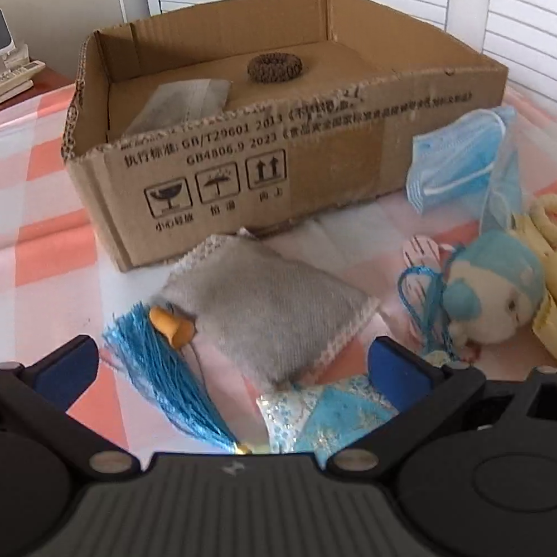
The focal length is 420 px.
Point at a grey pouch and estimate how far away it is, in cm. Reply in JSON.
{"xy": [276, 315], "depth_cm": 17.4}
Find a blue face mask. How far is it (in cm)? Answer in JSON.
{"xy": [456, 162], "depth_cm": 20.6}
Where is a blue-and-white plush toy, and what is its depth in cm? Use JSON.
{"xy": [493, 293], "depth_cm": 14.2}
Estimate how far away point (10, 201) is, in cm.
28.1
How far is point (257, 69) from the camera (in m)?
0.326
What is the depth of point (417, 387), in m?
0.104
